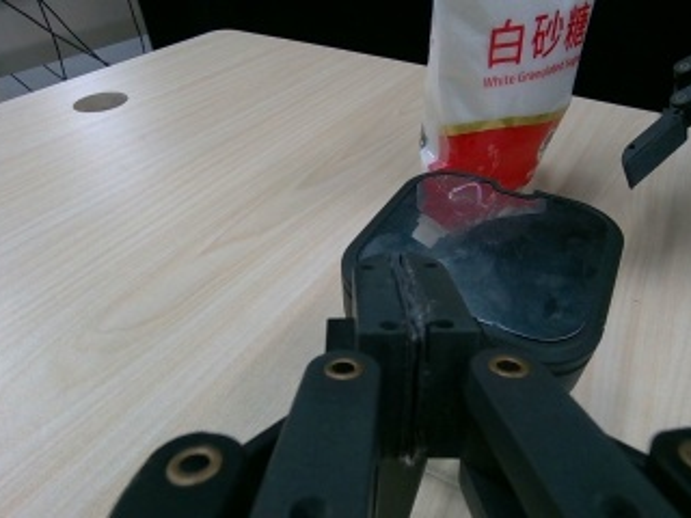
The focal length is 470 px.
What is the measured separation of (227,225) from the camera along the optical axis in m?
0.296

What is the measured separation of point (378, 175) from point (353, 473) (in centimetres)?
29.7

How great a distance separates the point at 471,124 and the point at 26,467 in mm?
258

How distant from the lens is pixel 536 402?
0.207 ft

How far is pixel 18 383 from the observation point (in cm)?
21.2

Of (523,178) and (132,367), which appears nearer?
(132,367)

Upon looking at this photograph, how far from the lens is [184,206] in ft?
1.026

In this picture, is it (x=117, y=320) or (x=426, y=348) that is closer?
(x=426, y=348)

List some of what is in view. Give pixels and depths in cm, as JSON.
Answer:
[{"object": "sugar pouch", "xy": [506, 74], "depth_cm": 24.0}]

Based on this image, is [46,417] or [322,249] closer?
[46,417]

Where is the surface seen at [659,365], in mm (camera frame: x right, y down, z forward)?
(145, 49, 211)

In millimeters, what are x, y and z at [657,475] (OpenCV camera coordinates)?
(38, 26, 55)

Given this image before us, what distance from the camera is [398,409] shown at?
8.1cm

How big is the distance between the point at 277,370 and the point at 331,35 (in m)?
0.883

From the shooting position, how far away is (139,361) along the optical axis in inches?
8.65

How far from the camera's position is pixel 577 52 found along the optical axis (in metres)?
0.254

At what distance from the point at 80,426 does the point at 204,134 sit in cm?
26.0

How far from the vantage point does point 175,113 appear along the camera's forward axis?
42.3cm
